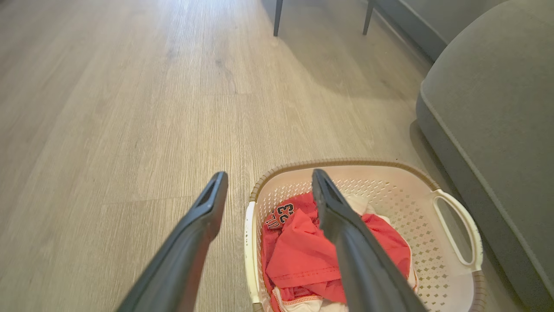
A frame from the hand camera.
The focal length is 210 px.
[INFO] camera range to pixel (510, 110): 33cm.
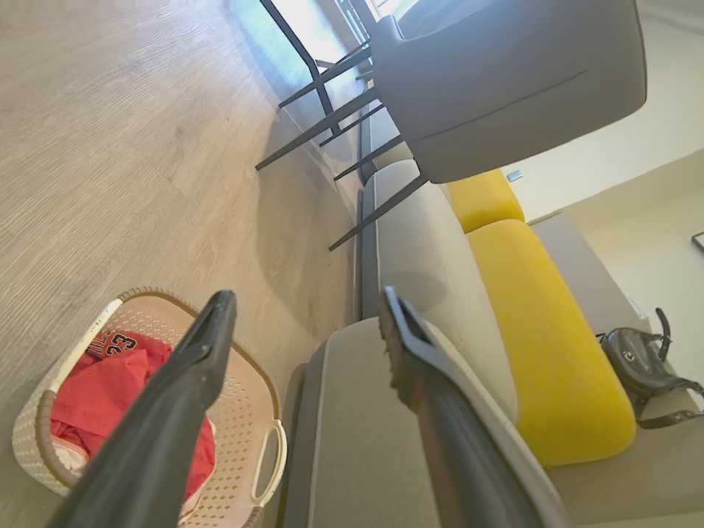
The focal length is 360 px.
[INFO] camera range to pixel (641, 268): 239cm.
